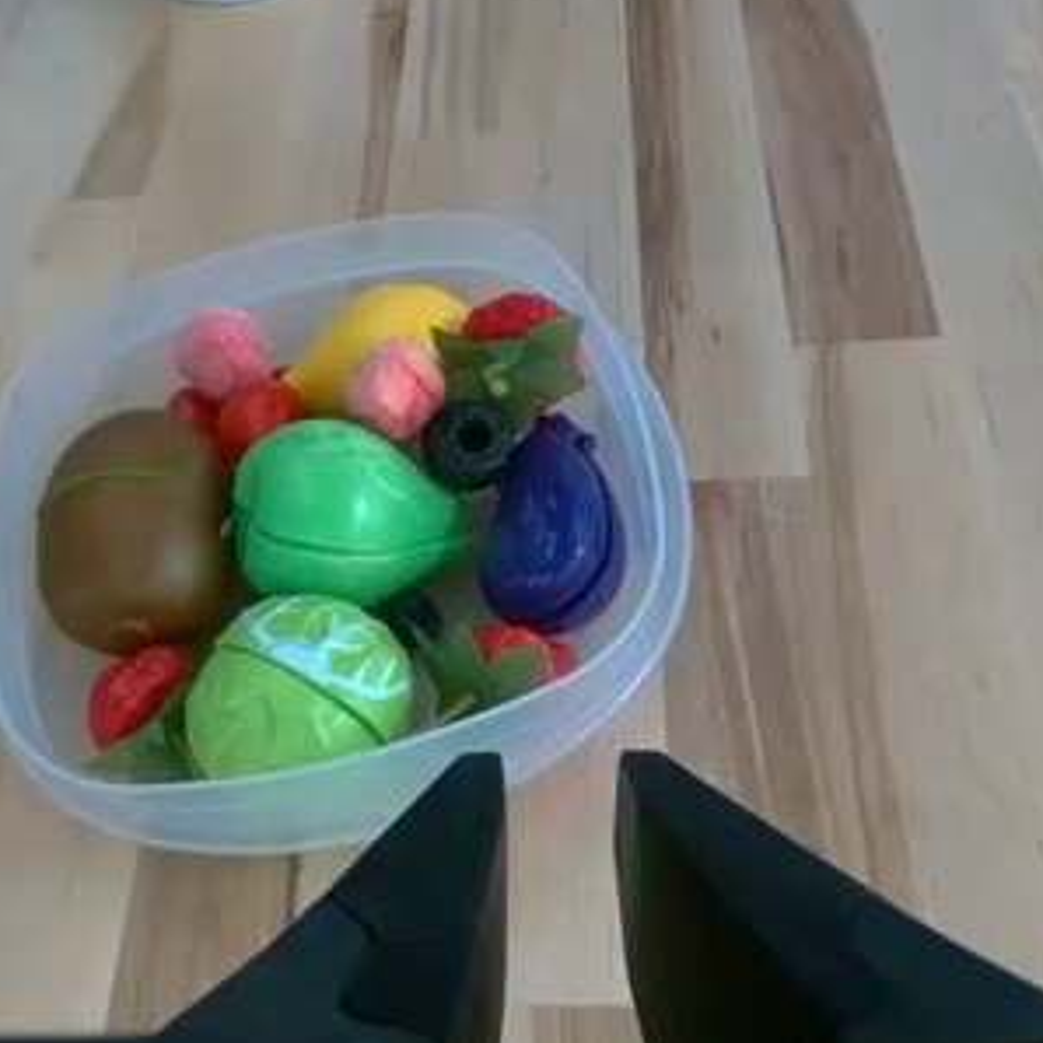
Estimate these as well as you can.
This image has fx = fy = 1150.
For a robot that picked up the smooth purple eggplant located at (551, 568), which way would it carry it to reach the toy produce located at (299, 701), left or right in the frame? Left.
Is the 9 centimeters opening of the gripper too small for the toy produce located at (299, 701)? (Y/N) N.
Is the smooth purple eggplant located at (551, 568) broader than 7 centimeters? (Y/N) N.
